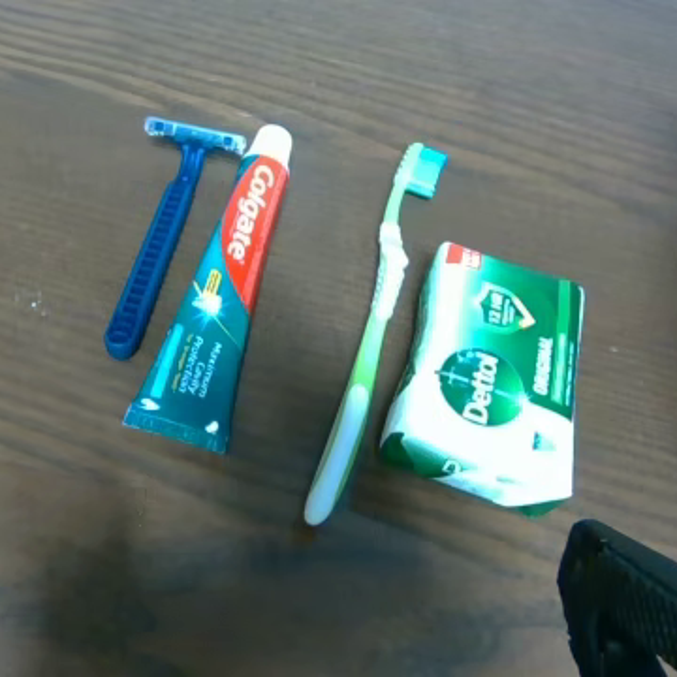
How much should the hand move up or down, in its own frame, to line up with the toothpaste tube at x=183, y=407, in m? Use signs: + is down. +0.037
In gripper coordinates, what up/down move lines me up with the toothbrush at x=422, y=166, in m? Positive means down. -0.021
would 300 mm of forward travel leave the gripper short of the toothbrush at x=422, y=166 Nope.
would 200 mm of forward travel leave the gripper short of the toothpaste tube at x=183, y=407 Nope.
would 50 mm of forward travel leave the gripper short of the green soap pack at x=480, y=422 Yep.
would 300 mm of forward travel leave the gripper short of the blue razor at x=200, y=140 Nope.
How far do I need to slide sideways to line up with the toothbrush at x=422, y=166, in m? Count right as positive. +0.075
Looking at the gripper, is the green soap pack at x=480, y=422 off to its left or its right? right
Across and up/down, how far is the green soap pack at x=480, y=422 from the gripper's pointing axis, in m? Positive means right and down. +0.069, +0.033
